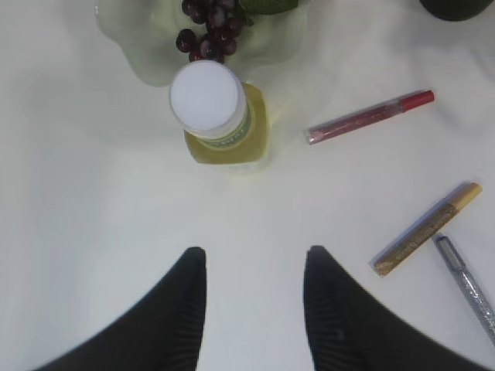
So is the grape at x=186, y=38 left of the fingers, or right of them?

left

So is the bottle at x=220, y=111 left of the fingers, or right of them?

left

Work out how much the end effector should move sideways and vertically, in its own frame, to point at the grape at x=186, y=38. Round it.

left by 7cm, then up by 6cm

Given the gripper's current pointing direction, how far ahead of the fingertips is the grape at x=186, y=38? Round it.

30cm

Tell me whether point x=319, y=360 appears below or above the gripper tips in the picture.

below

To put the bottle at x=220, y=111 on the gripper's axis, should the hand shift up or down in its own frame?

up

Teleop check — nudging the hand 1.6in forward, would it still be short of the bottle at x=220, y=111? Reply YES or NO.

YES

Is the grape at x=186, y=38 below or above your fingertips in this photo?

above

